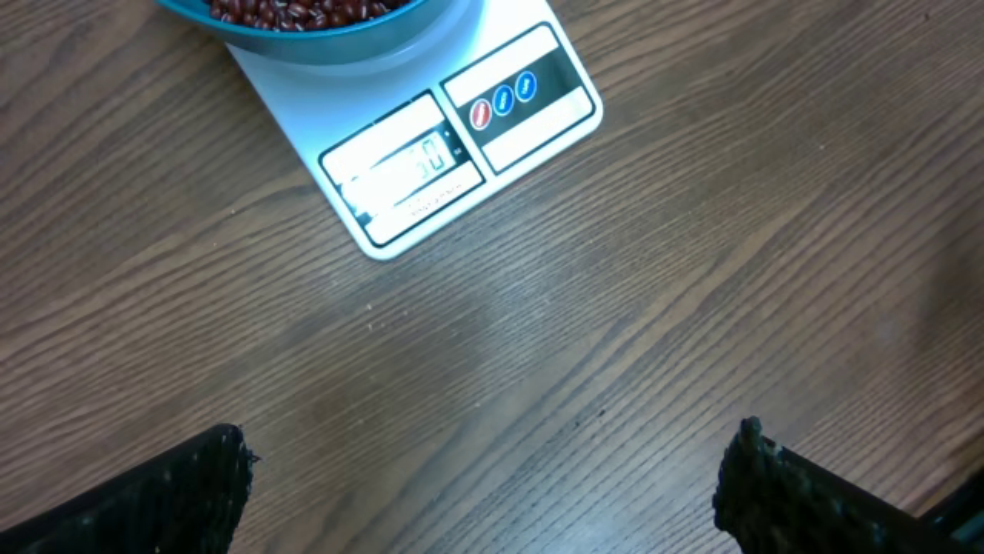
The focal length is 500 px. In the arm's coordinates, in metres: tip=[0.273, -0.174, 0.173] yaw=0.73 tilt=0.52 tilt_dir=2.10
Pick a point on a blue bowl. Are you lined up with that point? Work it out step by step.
Blue bowl: pixel (346, 45)
Going straight down, the gripper lands at: (454, 355)
Gap right in the image ~ -0.048 m
Gap up in the image ~ 0.131 m
Image right, in the arm's axes = (cos(yaw), sin(yaw)) = (cos(0.73), sin(0.73)) = (0.745, 0.667)
Image up, in the arm's axes = (-sin(yaw), cos(yaw)) = (-0.667, 0.745)
Move = gap right * image right + gap up * image up = -0.048 * (0.745, 0.667) + 0.131 * (-0.667, 0.745) = (-0.123, 0.066) m
Target = tip + move = (0.273, -0.174) + (-0.123, 0.066) = (0.150, -0.108) m
Length of the move = sqrt((-0.123)**2 + 0.066**2) = 0.140 m
Lined up (within 0.02 m)? 0.140 >= 0.02, so no
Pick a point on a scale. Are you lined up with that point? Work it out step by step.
Scale: pixel (418, 125)
Going straight down, the gripper lands at: (454, 355)
Gap right in the image ~ -0.020 m
Gap up in the image ~ 0.120 m
Image right, in the arm's axes = (cos(yaw), sin(yaw)) = (cos(0.73), sin(0.73)) = (0.745, 0.667)
Image up, in the arm's axes = (-sin(yaw), cos(yaw)) = (-0.667, 0.745)
Move = gap right * image right + gap up * image up = -0.020 * (0.745, 0.667) + 0.120 * (-0.667, 0.745) = (-0.095, 0.076) m
Target = tip + move = (0.273, -0.174) + (-0.095, 0.076) = (0.178, -0.098) m
Length of the move = sqrt((-0.095)**2 + 0.076**2) = 0.122 m
Lined up (within 0.02 m)? 0.122 >= 0.02, so no
